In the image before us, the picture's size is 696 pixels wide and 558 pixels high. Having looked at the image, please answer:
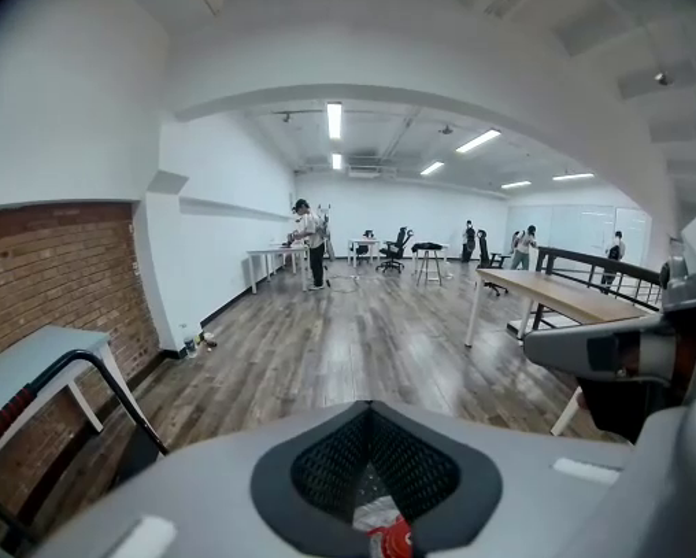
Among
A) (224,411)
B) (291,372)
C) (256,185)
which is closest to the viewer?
(224,411)

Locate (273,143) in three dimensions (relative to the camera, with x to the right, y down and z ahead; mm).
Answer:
(-1754, -3164, 4302)

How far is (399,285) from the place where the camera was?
3.790m

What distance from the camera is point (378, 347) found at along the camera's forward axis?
1.767 metres

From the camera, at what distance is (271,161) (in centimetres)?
435.2

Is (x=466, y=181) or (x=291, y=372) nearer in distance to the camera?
(x=291, y=372)

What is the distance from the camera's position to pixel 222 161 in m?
2.445

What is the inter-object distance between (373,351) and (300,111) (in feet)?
12.210

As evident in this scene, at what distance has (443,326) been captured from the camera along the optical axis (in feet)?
6.861

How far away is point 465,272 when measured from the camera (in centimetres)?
496.9

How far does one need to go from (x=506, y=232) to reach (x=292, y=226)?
7577 millimetres

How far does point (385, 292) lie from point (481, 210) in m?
5.585

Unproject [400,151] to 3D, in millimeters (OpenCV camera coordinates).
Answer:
(1429, -3651, 5311)

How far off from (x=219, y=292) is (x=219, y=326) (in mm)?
594

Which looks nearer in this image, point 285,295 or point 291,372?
point 291,372

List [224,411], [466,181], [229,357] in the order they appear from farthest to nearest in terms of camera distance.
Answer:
[466,181] → [229,357] → [224,411]

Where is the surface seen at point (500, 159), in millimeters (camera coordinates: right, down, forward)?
(4263, -3550, 4638)

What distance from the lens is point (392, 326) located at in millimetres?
2152

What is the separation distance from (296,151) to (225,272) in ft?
13.085

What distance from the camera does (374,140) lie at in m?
4.722

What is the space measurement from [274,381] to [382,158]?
641.3 cm

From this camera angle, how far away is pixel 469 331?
5.447ft

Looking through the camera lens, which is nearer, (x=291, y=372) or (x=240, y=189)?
(x=291, y=372)
